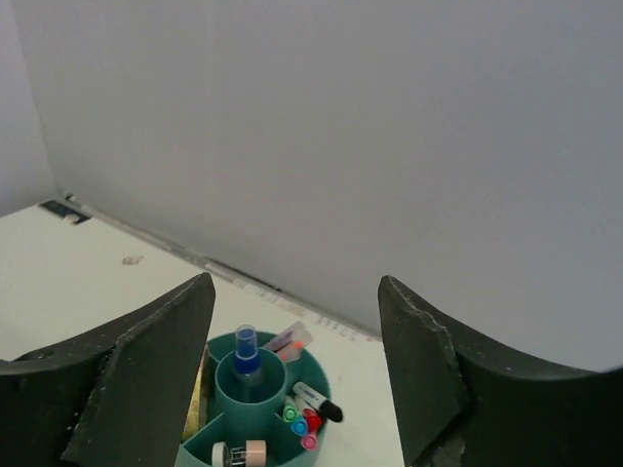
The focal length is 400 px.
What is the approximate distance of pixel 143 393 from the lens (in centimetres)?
8.9

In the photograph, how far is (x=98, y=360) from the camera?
0.072 m

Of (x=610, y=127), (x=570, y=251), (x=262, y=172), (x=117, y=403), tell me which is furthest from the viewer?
(x=262, y=172)

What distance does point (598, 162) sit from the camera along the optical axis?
0.378 meters

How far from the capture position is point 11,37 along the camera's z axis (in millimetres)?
664

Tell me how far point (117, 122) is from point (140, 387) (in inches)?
26.78

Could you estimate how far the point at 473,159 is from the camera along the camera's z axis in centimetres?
43.2

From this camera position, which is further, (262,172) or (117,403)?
(262,172)

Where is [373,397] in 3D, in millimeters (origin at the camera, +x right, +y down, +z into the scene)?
(75, 200, 484)

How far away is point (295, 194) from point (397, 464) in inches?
13.87

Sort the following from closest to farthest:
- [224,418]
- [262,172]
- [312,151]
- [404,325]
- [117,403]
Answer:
[117,403] → [404,325] → [224,418] → [312,151] → [262,172]

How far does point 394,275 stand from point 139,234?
1.529 ft

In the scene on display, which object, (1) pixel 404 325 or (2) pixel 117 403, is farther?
(1) pixel 404 325

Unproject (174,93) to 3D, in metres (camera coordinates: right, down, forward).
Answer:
(-0.199, -0.203, 0.587)

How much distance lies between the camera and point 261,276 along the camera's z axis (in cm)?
67.1

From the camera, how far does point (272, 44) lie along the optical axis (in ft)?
1.588

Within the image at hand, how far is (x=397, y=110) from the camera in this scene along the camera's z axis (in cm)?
44.8

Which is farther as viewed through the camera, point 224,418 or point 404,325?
point 224,418

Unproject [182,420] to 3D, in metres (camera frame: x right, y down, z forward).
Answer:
(-0.038, 0.055, 0.117)

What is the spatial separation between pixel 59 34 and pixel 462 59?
617 millimetres

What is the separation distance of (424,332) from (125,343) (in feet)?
0.216

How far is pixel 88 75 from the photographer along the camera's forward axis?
2.122ft

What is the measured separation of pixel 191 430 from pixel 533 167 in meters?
0.406
